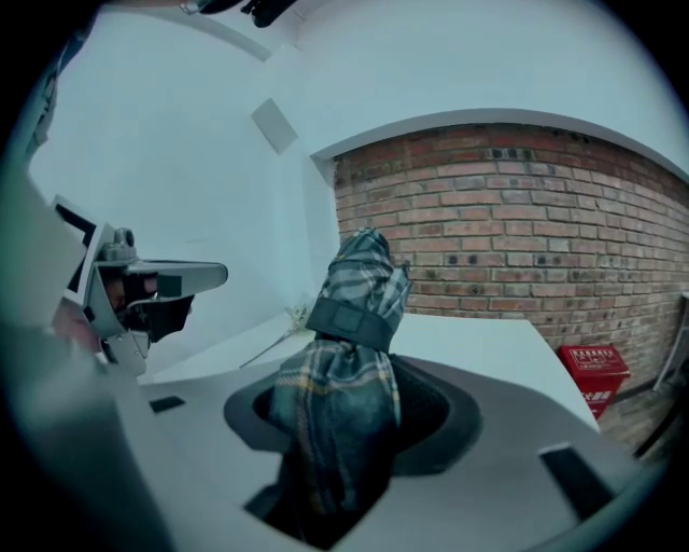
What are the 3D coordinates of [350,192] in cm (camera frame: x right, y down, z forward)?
(1.6, -39.5, 73.5)

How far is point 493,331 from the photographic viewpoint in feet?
1.03

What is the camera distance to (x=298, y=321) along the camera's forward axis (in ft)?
1.42

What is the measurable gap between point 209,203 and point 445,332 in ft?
2.70

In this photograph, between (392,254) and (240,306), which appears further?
(392,254)

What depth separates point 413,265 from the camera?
2.148ft

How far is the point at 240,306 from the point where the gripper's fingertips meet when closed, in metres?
0.58

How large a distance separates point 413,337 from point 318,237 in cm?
54.7

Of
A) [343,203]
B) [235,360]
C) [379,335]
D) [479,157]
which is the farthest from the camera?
[343,203]

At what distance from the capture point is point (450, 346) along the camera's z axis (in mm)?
310

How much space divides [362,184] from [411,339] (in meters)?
0.67

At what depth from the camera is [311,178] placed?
25.76 inches

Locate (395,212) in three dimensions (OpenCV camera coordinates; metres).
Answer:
(0.207, -0.262, 0.653)

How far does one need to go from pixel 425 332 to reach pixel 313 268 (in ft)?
1.61

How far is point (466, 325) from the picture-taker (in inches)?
14.67

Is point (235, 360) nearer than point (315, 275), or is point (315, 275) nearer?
point (235, 360)

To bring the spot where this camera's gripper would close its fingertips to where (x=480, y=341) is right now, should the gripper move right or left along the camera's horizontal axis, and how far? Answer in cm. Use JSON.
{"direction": "right", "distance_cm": 31.9}

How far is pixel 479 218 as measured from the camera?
49.3 cm

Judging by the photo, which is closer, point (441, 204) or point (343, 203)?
point (441, 204)

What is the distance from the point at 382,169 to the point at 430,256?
0.43 meters

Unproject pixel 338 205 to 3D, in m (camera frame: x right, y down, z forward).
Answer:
(-0.043, -0.347, 0.780)

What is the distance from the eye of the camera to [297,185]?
618 millimetres

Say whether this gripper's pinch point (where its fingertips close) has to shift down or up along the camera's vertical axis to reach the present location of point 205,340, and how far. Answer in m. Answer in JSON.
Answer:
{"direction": "down", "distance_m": 0.164}

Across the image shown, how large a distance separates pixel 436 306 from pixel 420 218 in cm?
37.6

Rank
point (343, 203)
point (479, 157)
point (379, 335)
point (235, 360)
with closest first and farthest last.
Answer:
point (379, 335) → point (235, 360) → point (479, 157) → point (343, 203)

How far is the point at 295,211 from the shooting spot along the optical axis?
645mm

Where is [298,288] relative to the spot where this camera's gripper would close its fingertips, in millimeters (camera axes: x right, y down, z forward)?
(-211, 11, 606)
